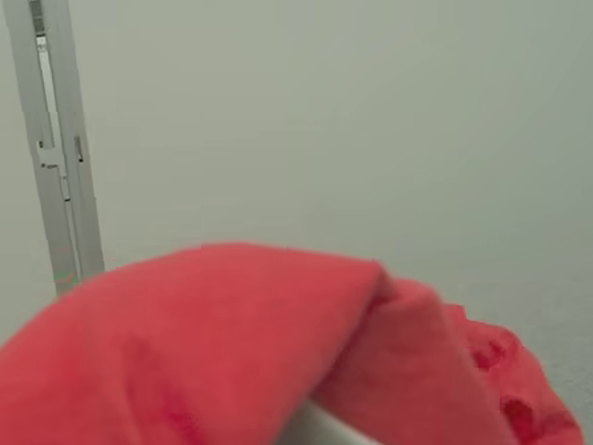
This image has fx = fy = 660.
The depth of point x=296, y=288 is 83mm.
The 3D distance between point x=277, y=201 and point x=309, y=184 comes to 55mm.
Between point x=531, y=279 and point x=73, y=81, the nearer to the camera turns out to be point x=531, y=279.
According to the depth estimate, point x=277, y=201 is 1006mm from the camera.
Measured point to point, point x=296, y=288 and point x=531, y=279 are 602mm apart.
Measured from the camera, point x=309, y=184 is 1021mm away.
